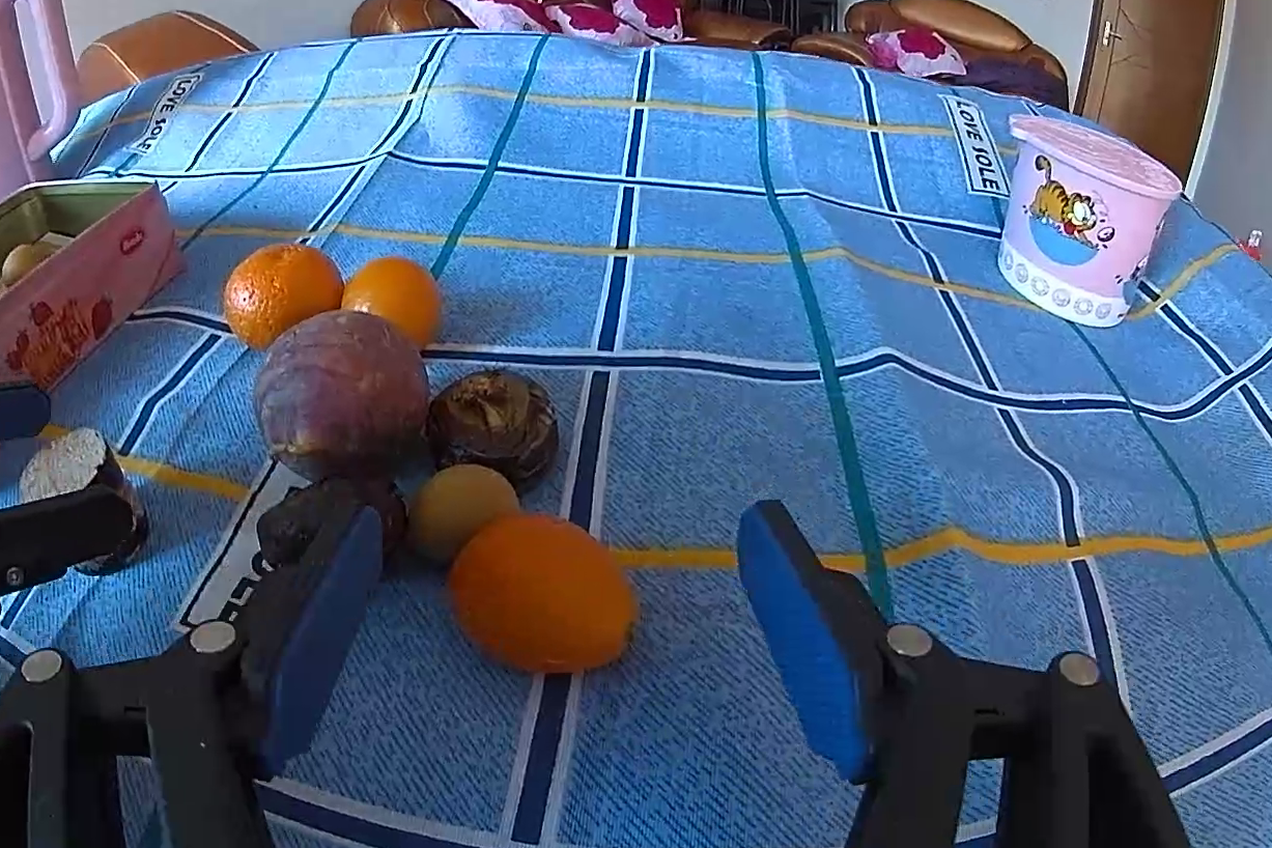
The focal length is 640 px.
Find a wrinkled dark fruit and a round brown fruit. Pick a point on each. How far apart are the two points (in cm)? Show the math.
Wrinkled dark fruit: pixel (493, 416), depth ≈ 17.0 cm
Round brown fruit: pixel (343, 383), depth ≈ 15.0 cm
Gap across the image ≈ 3.7 cm
Depth gap = 17.0 − 15.0 = 2.0 cm
Total distance = √(gap across the image² + depth gap²) = √(3.7² + 2.0²) = 4.2 cm
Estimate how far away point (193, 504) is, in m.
0.164
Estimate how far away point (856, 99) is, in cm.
37.2
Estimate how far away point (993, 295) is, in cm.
26.0
